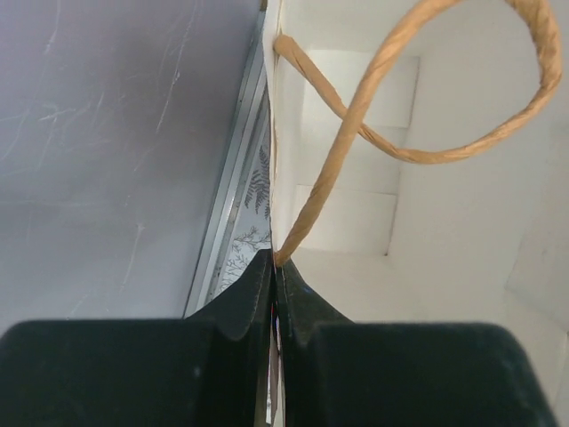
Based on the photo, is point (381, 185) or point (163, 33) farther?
point (381, 185)

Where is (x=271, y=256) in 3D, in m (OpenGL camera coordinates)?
(-0.002, -0.015, -0.133)

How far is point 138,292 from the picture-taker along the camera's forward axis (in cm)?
32.2

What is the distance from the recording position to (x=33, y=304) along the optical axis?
19.2cm

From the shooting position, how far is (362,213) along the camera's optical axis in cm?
34.6

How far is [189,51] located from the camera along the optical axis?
266mm

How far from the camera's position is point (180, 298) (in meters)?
0.449

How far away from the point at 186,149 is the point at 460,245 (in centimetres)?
24.1

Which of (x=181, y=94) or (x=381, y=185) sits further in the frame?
(x=381, y=185)

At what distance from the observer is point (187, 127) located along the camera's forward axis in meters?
0.308

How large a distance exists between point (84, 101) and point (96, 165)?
3.9 cm

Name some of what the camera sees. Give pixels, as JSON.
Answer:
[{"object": "twisted paper handle", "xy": [427, 151]}]

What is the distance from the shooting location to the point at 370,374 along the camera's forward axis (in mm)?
31

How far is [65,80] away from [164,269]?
0.775 feet

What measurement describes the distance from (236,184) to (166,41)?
20.1 centimetres

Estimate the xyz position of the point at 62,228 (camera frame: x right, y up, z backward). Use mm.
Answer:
(-121, -6, -194)

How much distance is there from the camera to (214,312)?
3.22 inches

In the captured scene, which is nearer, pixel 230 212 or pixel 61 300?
pixel 61 300
